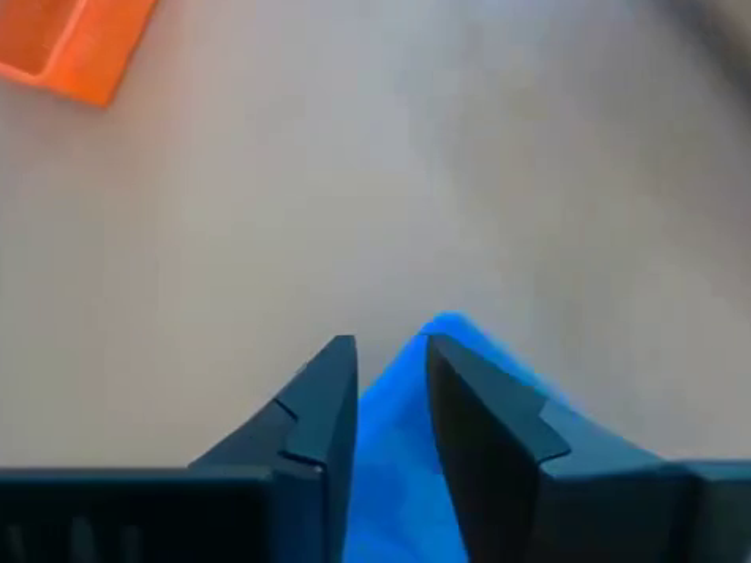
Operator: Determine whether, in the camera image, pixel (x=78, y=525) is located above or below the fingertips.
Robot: below
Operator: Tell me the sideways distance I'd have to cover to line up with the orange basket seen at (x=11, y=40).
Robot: 21.8 centimetres to the left
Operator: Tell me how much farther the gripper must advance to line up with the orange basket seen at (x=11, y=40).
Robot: 24.4 centimetres
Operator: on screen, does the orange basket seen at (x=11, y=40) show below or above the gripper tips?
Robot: above
